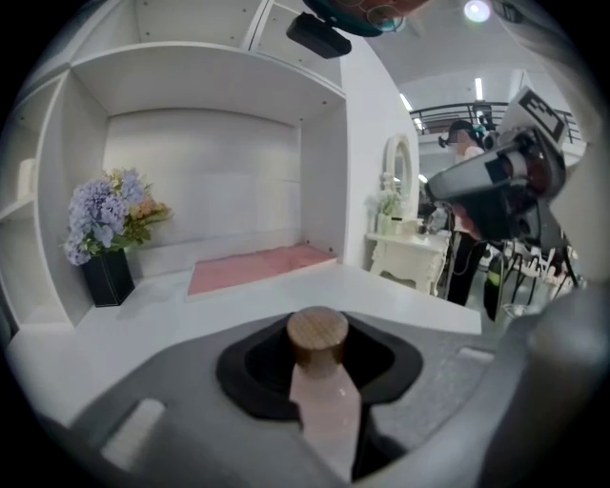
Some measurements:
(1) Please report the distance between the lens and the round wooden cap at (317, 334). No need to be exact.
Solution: 8 cm
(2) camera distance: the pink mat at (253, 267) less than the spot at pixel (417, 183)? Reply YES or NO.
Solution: YES
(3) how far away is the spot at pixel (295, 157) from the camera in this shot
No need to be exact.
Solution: 53 cm
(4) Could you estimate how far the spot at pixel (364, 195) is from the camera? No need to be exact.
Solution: 85 cm
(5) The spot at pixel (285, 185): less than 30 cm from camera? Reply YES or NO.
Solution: NO
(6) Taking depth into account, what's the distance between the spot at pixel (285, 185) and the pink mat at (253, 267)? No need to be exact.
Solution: 34 cm
